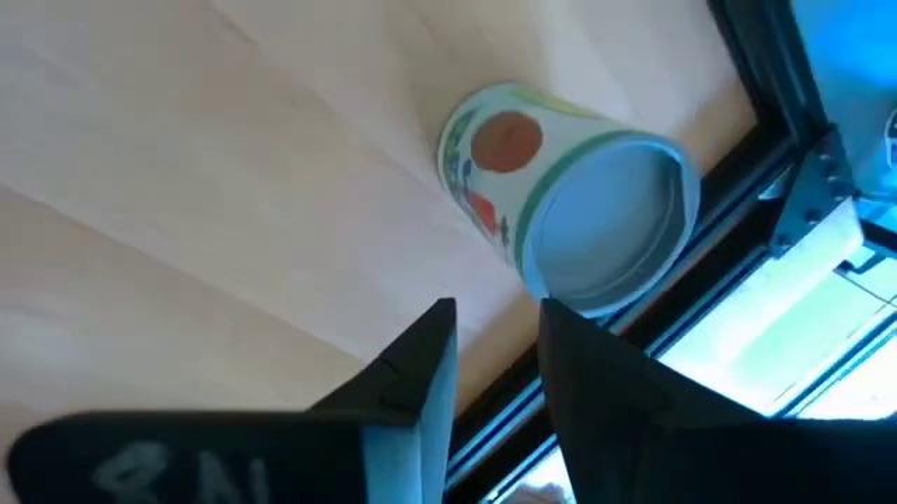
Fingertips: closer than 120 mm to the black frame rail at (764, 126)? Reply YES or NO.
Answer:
NO
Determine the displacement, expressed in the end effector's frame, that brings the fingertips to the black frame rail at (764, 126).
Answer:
166 mm right, 32 mm up and 169 mm forward
